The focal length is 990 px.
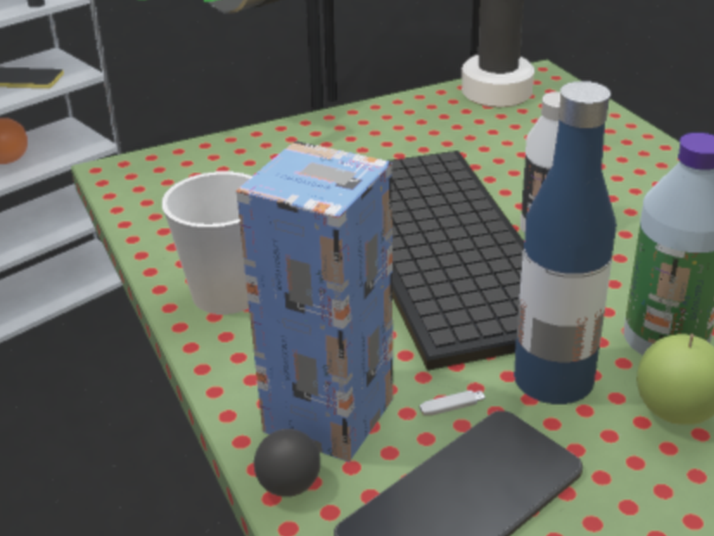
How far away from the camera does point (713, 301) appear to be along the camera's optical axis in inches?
28.03

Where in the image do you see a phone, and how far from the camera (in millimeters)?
[457, 507], 622 millimeters

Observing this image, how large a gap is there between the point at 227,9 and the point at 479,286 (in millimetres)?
393

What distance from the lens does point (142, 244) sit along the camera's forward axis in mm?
892

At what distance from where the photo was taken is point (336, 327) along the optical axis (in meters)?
0.603

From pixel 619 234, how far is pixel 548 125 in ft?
0.430

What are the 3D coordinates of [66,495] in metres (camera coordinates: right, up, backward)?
(-0.437, -0.343, -1.534)

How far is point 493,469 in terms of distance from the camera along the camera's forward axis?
2.122ft

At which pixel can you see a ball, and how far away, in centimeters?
[287,462], 61.9 centimeters

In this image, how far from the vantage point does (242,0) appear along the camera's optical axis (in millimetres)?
958

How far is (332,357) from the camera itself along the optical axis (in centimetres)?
61.9

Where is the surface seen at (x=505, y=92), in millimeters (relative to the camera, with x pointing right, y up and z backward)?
(165, 195, -1087)

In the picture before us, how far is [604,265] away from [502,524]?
179 mm

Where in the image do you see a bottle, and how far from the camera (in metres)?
[567,258], 0.634 metres

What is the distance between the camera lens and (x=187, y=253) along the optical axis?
769 mm

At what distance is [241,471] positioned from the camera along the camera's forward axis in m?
0.665
